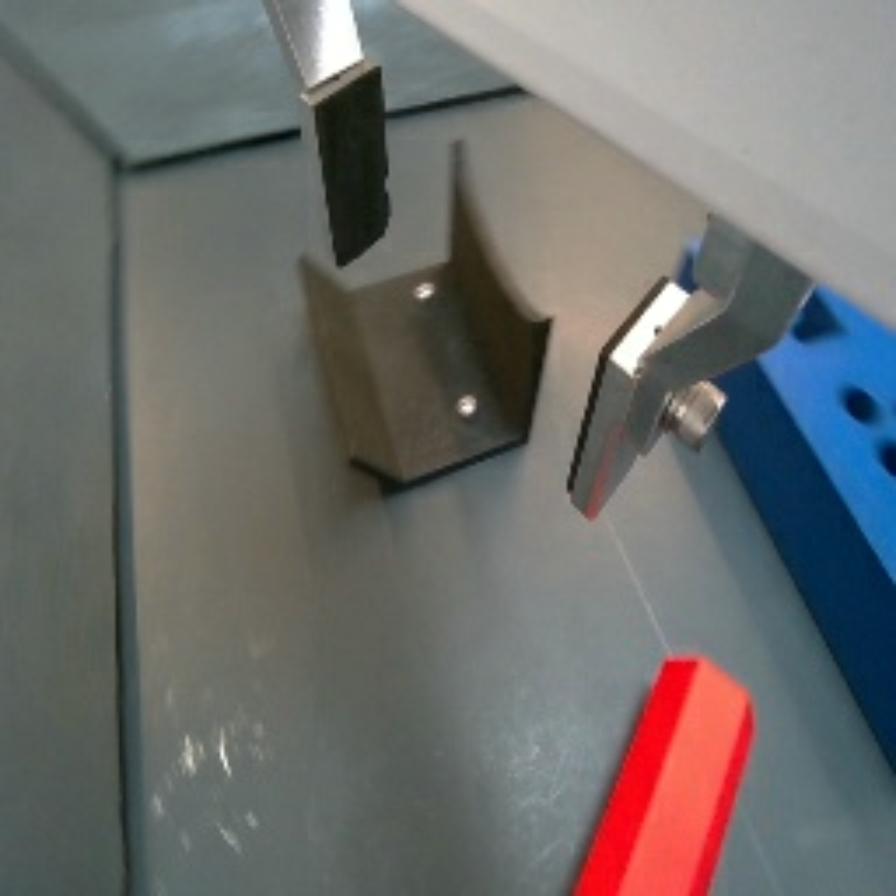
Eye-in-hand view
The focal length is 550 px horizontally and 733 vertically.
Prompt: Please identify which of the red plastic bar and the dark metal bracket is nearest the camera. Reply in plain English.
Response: The red plastic bar, it seems.

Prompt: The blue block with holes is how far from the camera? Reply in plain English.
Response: Around 10 inches.

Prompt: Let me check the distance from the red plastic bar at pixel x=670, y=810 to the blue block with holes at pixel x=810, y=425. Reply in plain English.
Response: Approximately 6 inches.

